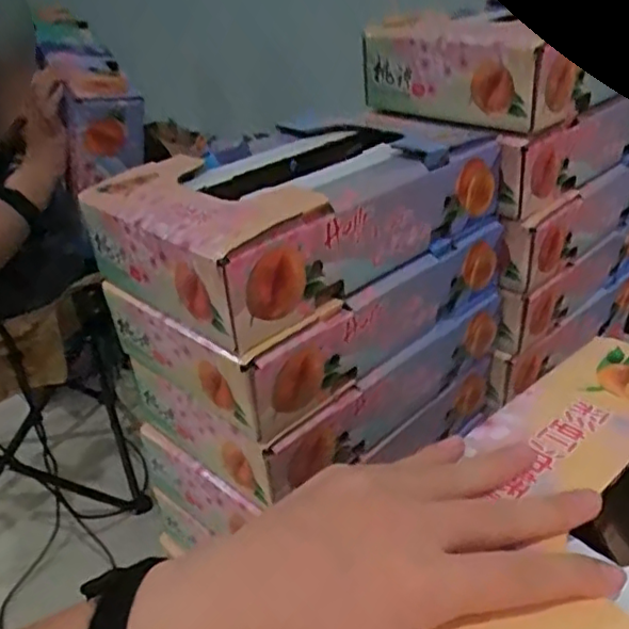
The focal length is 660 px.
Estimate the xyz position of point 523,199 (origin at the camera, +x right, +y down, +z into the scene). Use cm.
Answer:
(25.8, -14.1, 81.6)

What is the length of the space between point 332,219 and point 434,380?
290 mm

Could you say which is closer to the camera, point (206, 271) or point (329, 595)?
point (329, 595)

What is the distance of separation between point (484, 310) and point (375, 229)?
261 millimetres

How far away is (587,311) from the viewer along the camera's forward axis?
1052 millimetres

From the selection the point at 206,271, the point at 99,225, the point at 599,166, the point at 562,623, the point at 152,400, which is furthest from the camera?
the point at 599,166

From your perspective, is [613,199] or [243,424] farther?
[613,199]

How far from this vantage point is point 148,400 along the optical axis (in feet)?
2.555

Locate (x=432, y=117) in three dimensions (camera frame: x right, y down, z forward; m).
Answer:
(0.157, -0.262, 0.882)

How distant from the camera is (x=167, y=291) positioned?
630 millimetres

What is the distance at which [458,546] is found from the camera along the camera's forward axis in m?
0.260

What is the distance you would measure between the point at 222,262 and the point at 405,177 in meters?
0.248

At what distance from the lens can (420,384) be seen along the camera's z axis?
0.791 meters

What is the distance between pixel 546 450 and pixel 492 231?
1.693 ft

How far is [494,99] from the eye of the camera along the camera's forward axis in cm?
79.6

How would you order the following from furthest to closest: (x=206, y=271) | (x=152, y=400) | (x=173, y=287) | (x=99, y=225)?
(x=152, y=400), (x=99, y=225), (x=173, y=287), (x=206, y=271)

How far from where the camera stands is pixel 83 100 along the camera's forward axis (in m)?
0.921

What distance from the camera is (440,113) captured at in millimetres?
867

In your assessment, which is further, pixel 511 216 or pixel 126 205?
pixel 511 216

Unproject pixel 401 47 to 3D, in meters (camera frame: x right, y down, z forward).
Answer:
(0.114, -0.351, 0.870)

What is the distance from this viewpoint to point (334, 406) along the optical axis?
0.679 m

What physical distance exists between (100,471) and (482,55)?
1011mm

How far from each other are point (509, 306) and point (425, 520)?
2.155 feet
